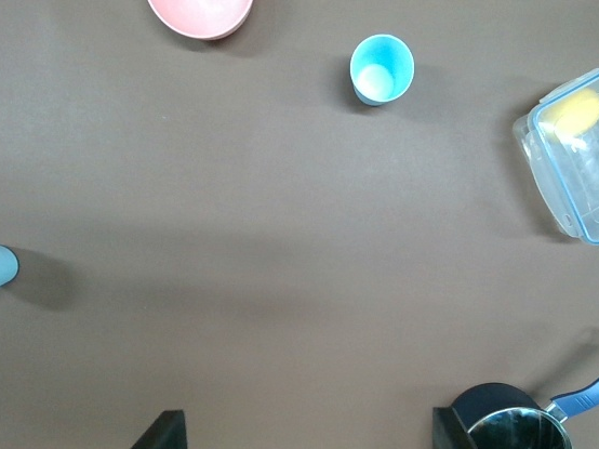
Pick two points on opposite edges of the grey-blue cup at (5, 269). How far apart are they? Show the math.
Actual size ≈ 5.6 cm
Edges: (5, 246), (5, 285)
Size in the image = 285 − 246 = 39 px
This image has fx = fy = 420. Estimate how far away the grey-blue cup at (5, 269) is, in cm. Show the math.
Depth = focal length × actual size ÷ size in the image = 420 × 5.6 ÷ 39 = 60.3 cm
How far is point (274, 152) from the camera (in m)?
0.58
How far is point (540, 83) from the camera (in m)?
0.57
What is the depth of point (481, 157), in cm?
58.9
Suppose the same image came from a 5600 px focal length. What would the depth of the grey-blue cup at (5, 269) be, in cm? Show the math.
Depth = focal length × actual size ÷ size in the image = 5600 × 5.6 ÷ 39 = 804.1 cm
